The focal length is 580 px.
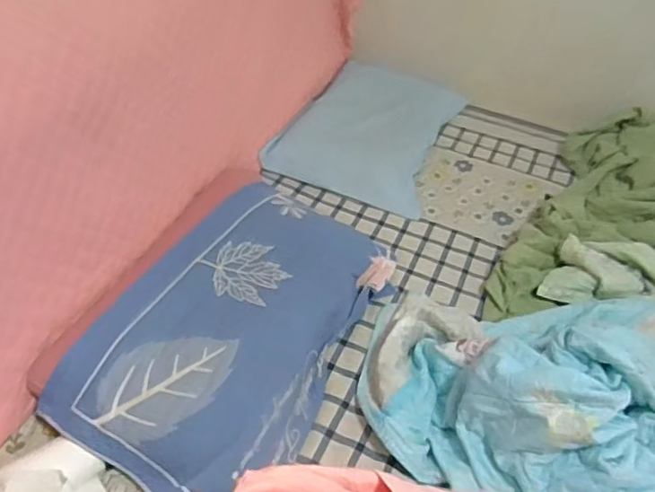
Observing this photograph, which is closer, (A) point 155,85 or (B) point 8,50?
(B) point 8,50

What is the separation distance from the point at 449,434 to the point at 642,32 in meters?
1.725

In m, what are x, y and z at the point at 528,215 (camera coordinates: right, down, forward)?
(0.527, -0.079, 1.508)

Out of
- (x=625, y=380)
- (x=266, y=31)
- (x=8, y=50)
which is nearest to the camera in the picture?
(x=8, y=50)

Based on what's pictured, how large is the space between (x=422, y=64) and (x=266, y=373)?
153.5 cm

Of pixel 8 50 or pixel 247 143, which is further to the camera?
pixel 247 143

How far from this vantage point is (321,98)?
1752mm

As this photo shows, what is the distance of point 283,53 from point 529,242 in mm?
757

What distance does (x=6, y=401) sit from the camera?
34.70 inches

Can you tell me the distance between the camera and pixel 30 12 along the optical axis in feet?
2.662

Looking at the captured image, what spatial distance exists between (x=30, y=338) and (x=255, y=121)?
2.434 feet

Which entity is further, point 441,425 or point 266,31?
point 266,31

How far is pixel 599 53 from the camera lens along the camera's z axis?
6.821 feet

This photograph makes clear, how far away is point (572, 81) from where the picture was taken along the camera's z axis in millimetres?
2122

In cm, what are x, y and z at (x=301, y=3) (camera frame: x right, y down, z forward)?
(-6.7, -61.6, 146.3)

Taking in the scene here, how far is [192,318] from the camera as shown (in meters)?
1.009

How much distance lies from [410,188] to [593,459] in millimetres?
834

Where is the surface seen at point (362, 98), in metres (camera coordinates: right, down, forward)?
(0.108, -0.460, 1.796)

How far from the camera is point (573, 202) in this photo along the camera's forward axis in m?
1.448

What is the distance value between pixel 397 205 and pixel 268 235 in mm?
434

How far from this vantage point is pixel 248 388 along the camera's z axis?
0.954 metres

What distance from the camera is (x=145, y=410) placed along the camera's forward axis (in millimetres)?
893

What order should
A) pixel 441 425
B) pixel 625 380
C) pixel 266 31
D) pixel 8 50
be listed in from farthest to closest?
pixel 266 31
pixel 441 425
pixel 625 380
pixel 8 50
